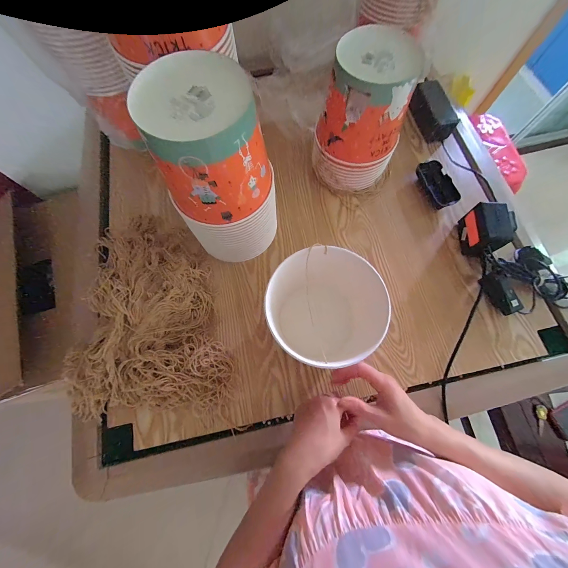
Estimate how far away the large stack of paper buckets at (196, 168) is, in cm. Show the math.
Endpoints: (168, 54), (265, 251)
Actual size: about 33.8 cm
Size in pixels = sqrt((265 - 168)^2 + (251 - 54)^2) = 220 px
Focal length: about 240 px
Distance = focal length * actual size / size in pixels = 240 * 33.8 / 220 = 36.9 cm
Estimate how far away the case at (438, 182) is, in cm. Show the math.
Endpoints: (423, 162), (450, 206)
Actual size: about 10.9 cm
Size in pixels = sqrt((450 - 423)^2 + (206 - 162)^2) = 52 px
Distance = focal length * actual size / size in pixels = 240 * 10.9 / 52 = 50.3 cm
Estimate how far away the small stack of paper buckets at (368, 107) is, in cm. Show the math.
Endpoints: (389, 25), (346, 191)
Actual size: about 31.6 cm
Size in pixels = sqrt((389 - 346)^2 + (191 - 25)^2) = 171 px
Distance = focal length * actual size / size in pixels = 240 * 31.6 / 171 = 44.4 cm
